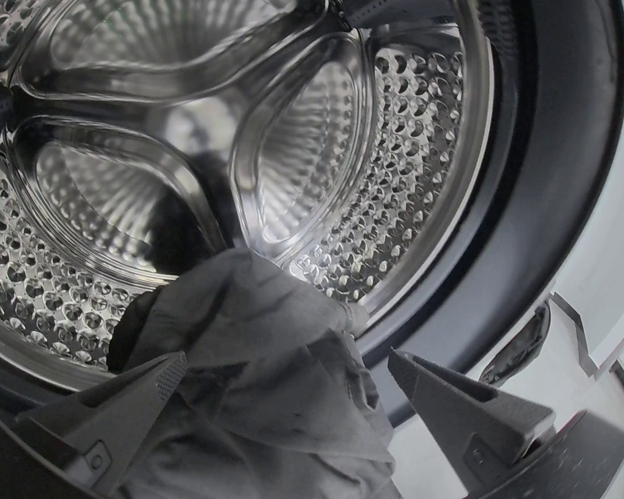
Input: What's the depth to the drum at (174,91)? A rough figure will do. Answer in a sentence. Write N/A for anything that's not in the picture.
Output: Its depth is about 0.16 meters.
